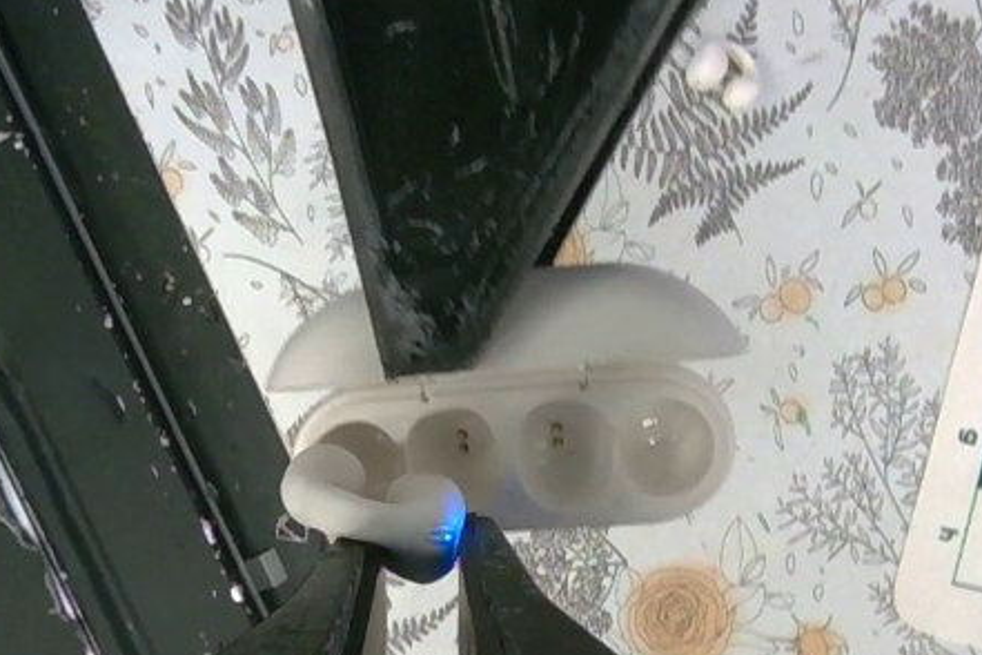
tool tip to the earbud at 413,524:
1.5 cm
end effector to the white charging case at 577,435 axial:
0.6 cm
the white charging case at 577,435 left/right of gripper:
Right
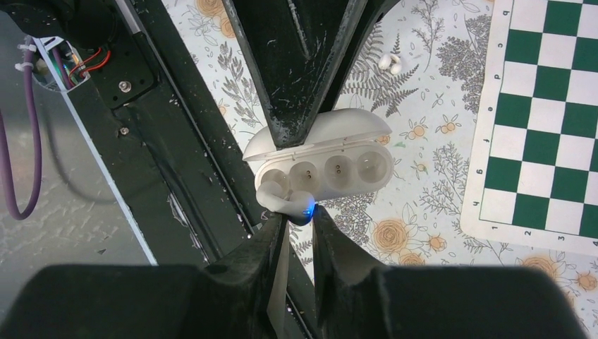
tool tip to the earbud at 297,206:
1.5 cm
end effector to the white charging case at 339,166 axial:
0.8 cm
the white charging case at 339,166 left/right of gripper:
Right
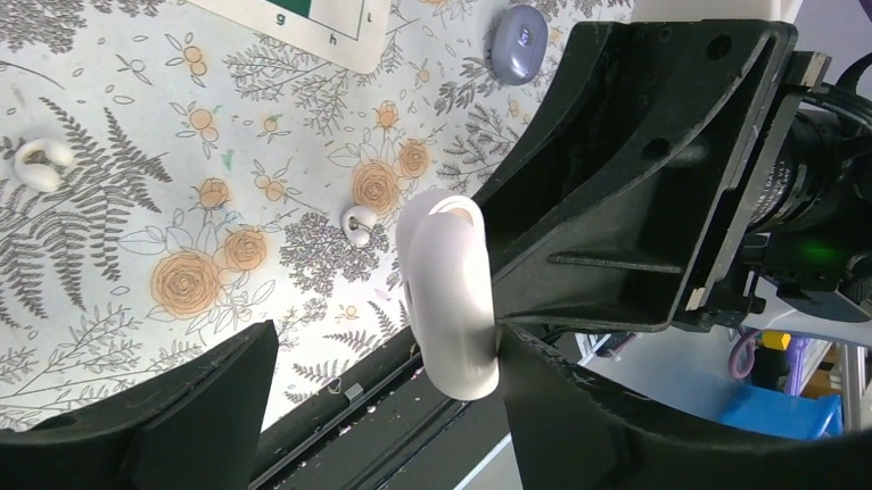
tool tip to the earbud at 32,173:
20.7 cm
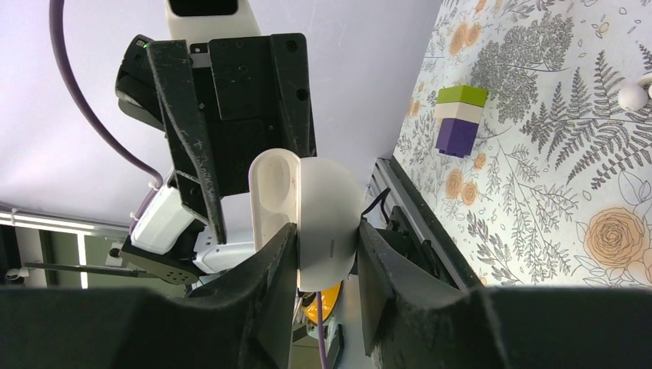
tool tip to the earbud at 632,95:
21.5 cm
